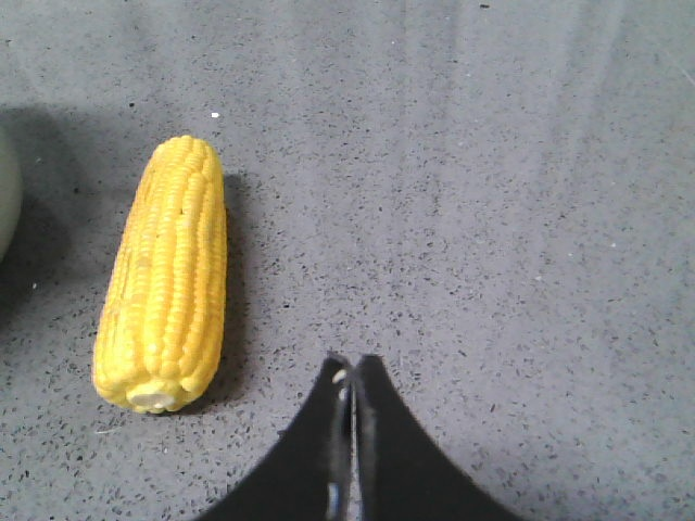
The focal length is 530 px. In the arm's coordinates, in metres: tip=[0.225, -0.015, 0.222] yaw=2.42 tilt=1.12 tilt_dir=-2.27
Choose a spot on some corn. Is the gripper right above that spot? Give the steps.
Corn: at (165, 274)
Going straight down, the gripper lands: below the image
Offset right in the image ≈ -0.082 m
Offset up in the image ≈ 0.095 m
Image right, in the arm's axes = (cos(yaw), sin(yaw)) = (cos(2.42), sin(2.42)) = (-0.751, 0.661)
Image up, in the arm's axes = (-sin(yaw), cos(yaw)) = (-0.661, -0.751)
Move = offset right × image right + offset up × image up = -0.082 × (-0.751, 0.661) + 0.095 × (-0.661, -0.751) = (-0.001, -0.126) m
Target = tip + move = (0.225, -0.015) + (-0.001, -0.126) = (0.224, -0.141) m
Distance to move = √((-0.001)² + (-0.126)²) = 0.126 m
Lined up (within 0.02 m)? 0.126 ≥ 0.02, so no
